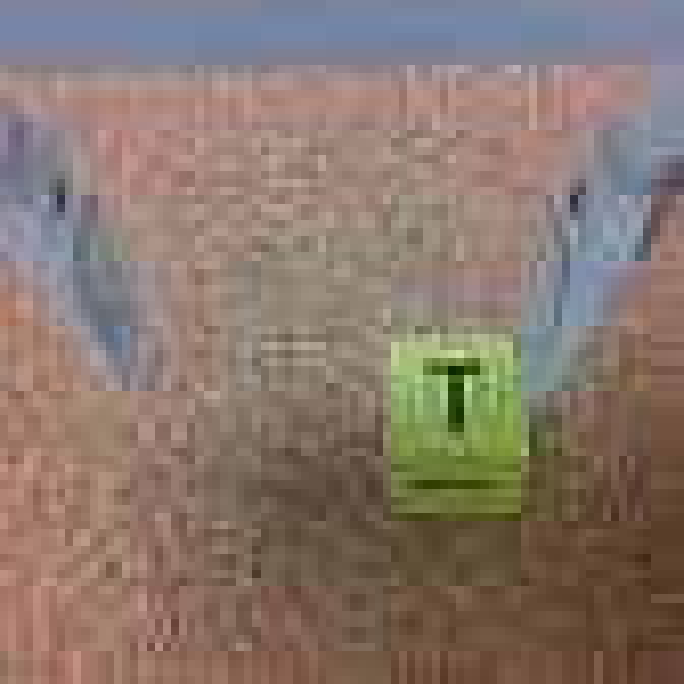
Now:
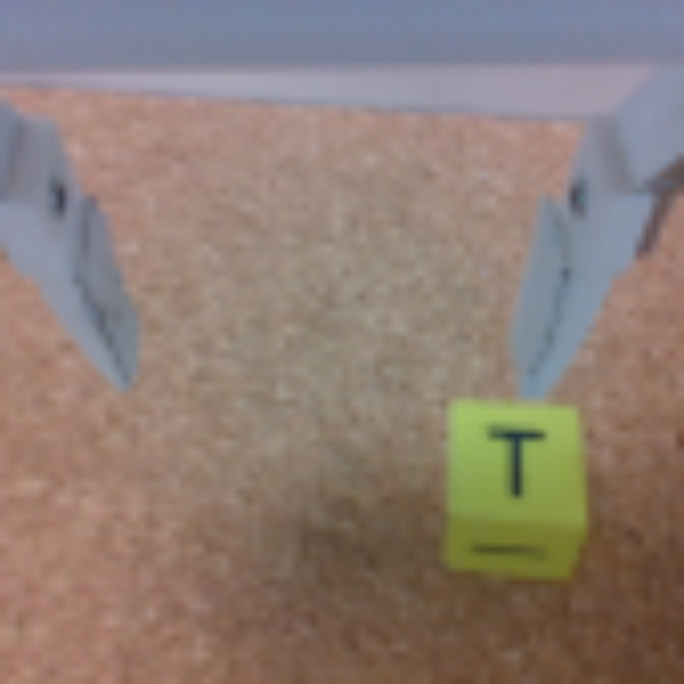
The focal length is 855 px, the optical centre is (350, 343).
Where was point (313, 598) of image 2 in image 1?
[257, 549]
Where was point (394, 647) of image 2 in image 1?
[339, 591]
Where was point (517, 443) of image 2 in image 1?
[455, 377]
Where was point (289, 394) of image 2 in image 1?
[226, 346]
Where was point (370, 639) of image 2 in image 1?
[316, 586]
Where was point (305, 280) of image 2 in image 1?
[240, 229]
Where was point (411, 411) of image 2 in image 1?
[353, 355]
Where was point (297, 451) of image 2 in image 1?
[236, 403]
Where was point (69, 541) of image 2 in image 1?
[0, 508]
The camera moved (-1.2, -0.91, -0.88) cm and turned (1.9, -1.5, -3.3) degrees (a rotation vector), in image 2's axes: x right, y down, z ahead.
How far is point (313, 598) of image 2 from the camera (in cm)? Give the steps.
In image 1: (257, 549)
Lens distortion: small
Without the rotation = (257, 549) rotated by (-1.9, 1.5, 3.3) degrees = (266, 574)
Disparity in x = 266 − 313 = -47 px
Pixels from centre = 266 − 350 = -84 px
Depth = (focal length × move right − pixels from centre × move ahead) ÷ disparity = (855 × (-1.2) − (-84) × (-0.88)) ÷ (-47) = (-1026 − 73.92) ÷ (-47) = -1099.92 ÷ (-47) = 23.4 cm
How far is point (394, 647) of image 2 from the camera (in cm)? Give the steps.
In image 1: (339, 591)
Lens distortion: small
Without the rotation = (339, 591) rotated by (-1.9, 1.5, 3.3) degrees = (346, 622)
Disparity in x = 346 − 394 = -48 px
Pixels from centre = 346 − 350 = -4 px
Depth = (focal length × move right − pixels from centre × move ahead) ÷ disparity = (855 × (-1.2) − (-4) × (-0.88)) ÷ (-48) = (-1026 − 3.52) ÷ (-48) = -1029.52 ÷ (-48) = 21.4 cm
